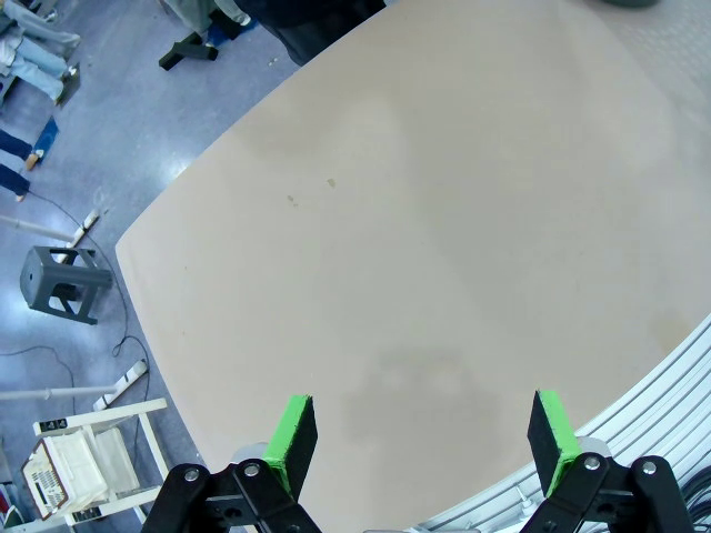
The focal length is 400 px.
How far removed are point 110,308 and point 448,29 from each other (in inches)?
78.37

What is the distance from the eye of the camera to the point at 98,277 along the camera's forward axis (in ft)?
5.754

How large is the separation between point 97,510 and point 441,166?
1.683m

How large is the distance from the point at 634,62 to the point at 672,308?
31.3 cm

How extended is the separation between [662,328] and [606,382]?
0.293 ft

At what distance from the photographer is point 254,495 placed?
8.3 cm

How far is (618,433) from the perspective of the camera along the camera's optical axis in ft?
1.448

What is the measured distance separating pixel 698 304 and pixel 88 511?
6.092 ft

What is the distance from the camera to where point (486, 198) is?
16.76 inches

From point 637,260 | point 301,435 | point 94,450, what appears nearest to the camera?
point 301,435

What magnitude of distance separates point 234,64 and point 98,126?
108.0 cm

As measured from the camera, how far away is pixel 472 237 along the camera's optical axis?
42.6 cm

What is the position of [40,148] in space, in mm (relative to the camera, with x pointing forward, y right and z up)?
(2258, -2371, 937)

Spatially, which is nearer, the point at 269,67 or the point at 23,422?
the point at 269,67

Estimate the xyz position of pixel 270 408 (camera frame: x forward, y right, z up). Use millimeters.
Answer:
(478, -106, -171)

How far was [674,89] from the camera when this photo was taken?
35.5 centimetres

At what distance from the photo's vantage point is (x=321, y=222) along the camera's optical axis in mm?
486

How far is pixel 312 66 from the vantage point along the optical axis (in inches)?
20.54

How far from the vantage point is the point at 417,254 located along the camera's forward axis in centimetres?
44.4

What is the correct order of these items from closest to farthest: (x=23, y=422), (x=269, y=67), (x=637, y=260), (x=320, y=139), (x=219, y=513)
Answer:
(x=219, y=513) → (x=637, y=260) → (x=320, y=139) → (x=269, y=67) → (x=23, y=422)

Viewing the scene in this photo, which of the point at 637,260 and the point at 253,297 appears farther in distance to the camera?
the point at 253,297

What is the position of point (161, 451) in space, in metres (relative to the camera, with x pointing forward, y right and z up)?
(1.588, -0.898, -0.834)
